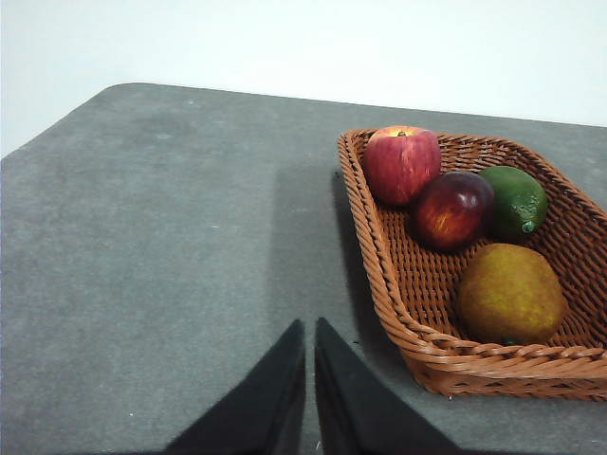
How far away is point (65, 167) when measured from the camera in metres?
0.433

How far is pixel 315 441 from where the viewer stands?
0.217m

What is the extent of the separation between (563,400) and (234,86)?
0.619m

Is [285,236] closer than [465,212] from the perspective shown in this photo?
No

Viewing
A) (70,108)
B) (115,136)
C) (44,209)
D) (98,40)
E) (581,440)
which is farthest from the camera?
(70,108)

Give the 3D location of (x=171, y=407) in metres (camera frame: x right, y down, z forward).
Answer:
(-0.073, 0.093, 0.225)

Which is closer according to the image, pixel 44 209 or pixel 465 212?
pixel 465 212

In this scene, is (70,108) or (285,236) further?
(70,108)

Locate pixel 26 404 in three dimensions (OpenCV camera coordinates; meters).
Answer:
(-0.144, 0.089, 0.218)

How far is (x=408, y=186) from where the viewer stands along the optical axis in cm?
37.1

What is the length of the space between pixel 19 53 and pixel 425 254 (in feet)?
2.217

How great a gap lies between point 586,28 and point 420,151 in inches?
19.73

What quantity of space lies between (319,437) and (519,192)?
9.75 inches

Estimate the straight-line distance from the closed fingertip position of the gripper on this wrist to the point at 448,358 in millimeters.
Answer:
101

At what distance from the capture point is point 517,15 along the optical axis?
2.123 ft

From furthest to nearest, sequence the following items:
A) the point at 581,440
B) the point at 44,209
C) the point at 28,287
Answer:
the point at 44,209 > the point at 28,287 > the point at 581,440

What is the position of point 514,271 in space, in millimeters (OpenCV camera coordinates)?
(122, 26, 258)

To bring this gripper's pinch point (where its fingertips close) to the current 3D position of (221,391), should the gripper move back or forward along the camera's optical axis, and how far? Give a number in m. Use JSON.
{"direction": "forward", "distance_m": 0.113}

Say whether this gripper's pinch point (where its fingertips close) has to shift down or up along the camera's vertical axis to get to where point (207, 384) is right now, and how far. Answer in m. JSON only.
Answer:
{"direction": "down", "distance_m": 0.057}

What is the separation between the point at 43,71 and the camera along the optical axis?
26.31 inches

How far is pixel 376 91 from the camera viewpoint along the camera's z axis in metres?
0.712

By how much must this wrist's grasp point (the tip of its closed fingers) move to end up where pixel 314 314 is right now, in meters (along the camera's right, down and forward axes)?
(0.002, 0.029, 0.169)

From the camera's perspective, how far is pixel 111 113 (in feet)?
1.872

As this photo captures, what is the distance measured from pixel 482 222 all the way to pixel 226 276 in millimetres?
198

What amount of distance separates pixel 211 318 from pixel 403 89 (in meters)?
0.560

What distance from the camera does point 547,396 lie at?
0.825 feet

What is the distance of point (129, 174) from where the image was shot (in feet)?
1.425
